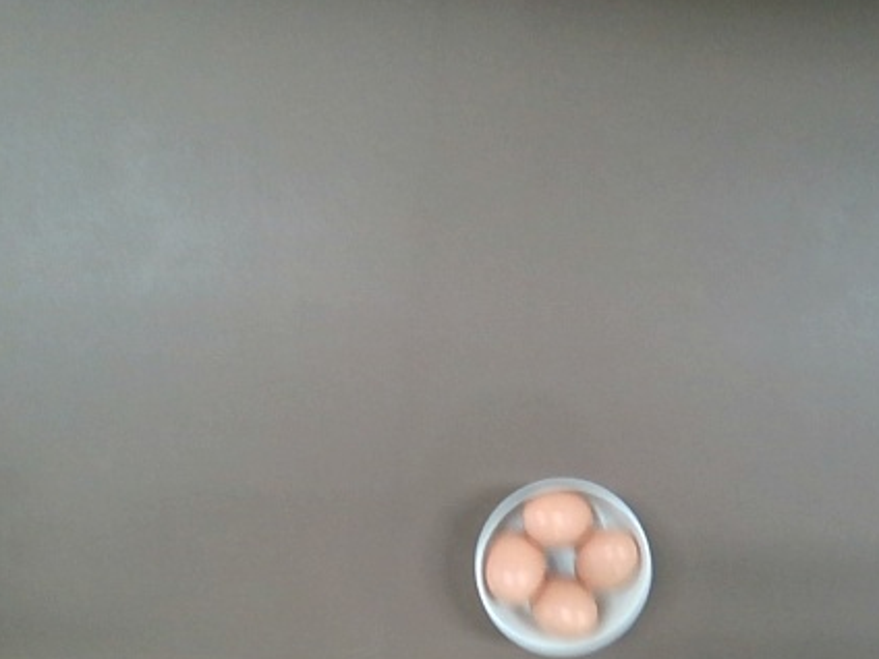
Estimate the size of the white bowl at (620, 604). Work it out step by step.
Real span ≈ 12.0 cm
Edges: (563, 479), (563, 655)
Span in pixels = 655 - 479 = 176 px
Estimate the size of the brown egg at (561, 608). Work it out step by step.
Real span ≈ 4.1 cm
Edges: (533, 608), (596, 608)
Span in pixels = 596 - 533 = 63 px
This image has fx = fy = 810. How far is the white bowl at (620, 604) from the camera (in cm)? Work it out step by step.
Distance = focal length × real span / span in pixels = 810 × 12.0 / 176 = 55.2 cm
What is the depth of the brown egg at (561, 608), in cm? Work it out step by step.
Distance = focal length × real span / span in pixels = 810 × 4.1 / 63 = 52.7 cm
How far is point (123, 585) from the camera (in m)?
0.593
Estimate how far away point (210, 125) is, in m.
0.553
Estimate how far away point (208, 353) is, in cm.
57.2
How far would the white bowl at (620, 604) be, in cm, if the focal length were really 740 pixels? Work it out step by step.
Distance = focal length × real span / span in pixels = 740 × 12.0 / 176 = 50.5 cm
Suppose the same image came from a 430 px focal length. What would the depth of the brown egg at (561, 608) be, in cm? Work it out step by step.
Distance = focal length × real span / span in pixels = 430 × 4.1 / 63 = 28.0 cm
